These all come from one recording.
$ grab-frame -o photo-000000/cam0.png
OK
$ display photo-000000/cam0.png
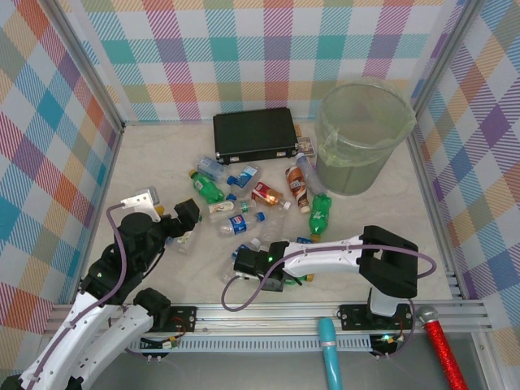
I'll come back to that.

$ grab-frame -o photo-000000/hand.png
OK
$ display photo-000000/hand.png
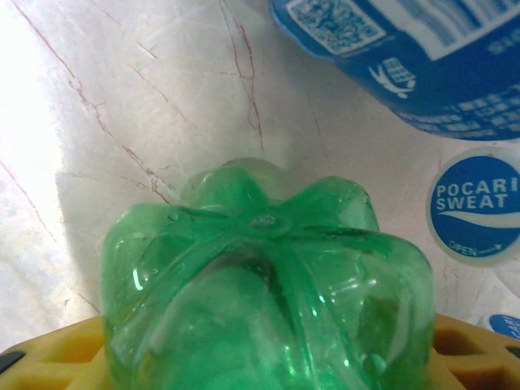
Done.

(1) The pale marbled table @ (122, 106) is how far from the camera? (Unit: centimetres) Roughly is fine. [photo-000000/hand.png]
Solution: Approximately 7 centimeters.
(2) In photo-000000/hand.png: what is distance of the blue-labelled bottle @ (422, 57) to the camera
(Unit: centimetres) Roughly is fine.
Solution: Approximately 5 centimeters.
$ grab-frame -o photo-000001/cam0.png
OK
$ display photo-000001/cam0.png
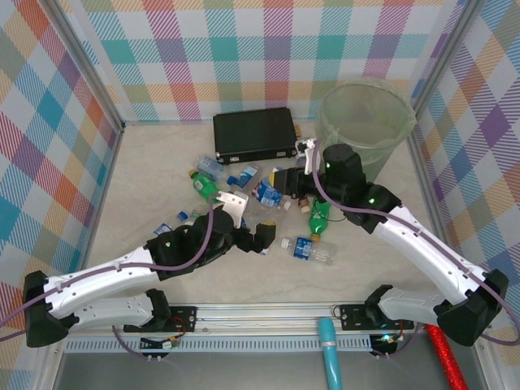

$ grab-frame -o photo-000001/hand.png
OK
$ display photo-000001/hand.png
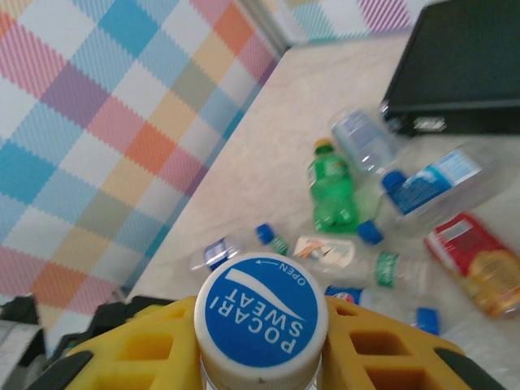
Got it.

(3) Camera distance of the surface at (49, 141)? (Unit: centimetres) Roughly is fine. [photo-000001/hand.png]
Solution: Approximately 58 centimeters.
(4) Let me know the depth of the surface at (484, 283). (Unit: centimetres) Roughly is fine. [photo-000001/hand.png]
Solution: Approximately 28 centimeters.
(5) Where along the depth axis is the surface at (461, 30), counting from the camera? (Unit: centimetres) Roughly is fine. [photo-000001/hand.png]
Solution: Approximately 41 centimeters.
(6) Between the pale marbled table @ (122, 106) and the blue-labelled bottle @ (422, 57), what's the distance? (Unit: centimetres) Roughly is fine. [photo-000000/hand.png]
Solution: Approximately 6 centimeters.
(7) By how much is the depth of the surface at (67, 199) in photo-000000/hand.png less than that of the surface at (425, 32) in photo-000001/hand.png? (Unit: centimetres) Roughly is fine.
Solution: 37 centimeters.
